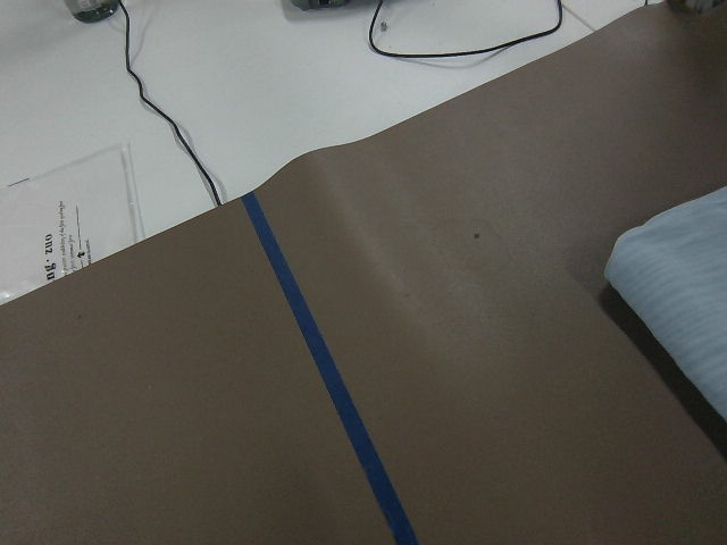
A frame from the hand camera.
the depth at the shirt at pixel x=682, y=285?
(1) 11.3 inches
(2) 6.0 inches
1
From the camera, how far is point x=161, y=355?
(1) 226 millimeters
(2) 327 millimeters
2
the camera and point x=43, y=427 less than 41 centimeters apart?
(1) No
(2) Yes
2
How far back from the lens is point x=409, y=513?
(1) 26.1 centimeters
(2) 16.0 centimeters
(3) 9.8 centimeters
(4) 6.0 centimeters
1
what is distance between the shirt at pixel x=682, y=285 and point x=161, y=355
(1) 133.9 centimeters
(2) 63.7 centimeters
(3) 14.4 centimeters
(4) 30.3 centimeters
4
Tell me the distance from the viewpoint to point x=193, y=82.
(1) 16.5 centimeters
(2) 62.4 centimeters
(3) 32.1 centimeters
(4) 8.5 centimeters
2
